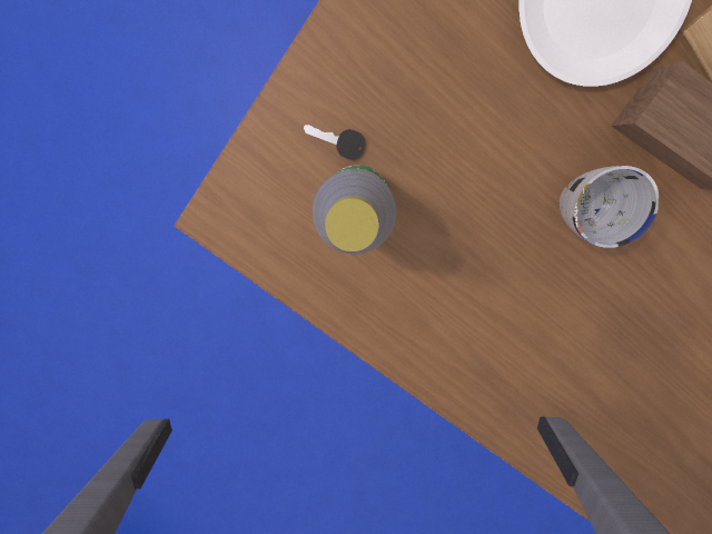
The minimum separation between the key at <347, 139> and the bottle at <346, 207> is 0.4 cm.
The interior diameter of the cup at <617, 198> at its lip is 6.0 cm.
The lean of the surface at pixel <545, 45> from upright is 67°.
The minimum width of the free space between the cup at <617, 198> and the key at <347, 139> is 17.6 cm.
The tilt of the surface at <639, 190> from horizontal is 82°.
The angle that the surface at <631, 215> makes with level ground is 80°.
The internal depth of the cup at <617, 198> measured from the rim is 4.9 cm.
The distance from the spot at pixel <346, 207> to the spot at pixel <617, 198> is 26.6 cm.
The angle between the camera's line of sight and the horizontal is 73°.
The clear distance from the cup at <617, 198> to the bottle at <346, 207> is 14.4 cm.
